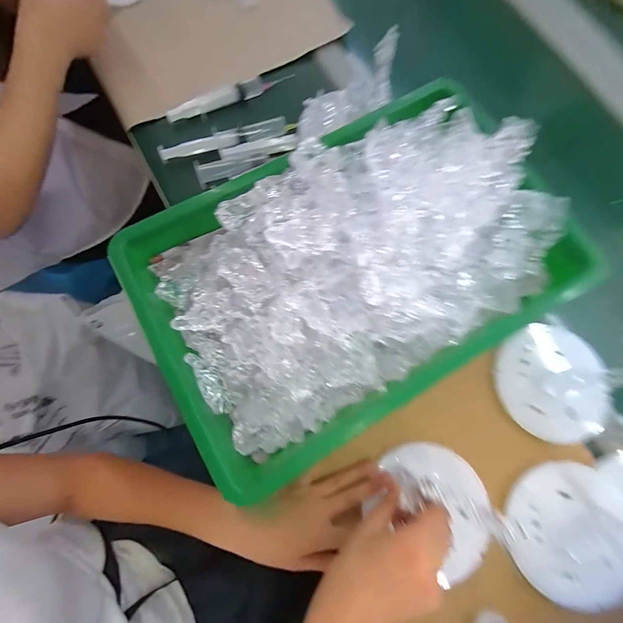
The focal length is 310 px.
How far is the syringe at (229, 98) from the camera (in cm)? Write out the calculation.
Endpoints: (165, 116), (294, 74)
Actual span ≈ 19.3 cm
Span in the image = √((294 − 165)² + (116 − 74)²) = 136 px
Distance = focal length × actual span / span in the image = 310 × 19.3 / 136 = 44.0 cm
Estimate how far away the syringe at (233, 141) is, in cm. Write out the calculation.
Endpoints: (158, 154), (292, 125)
Actual span ≈ 18.7 cm
Span in the image = √((292 − 158)² + (154 − 125)²) = 137 px
Distance = focal length × actual span / span in the image = 310 × 18.7 / 137 = 42.3 cm
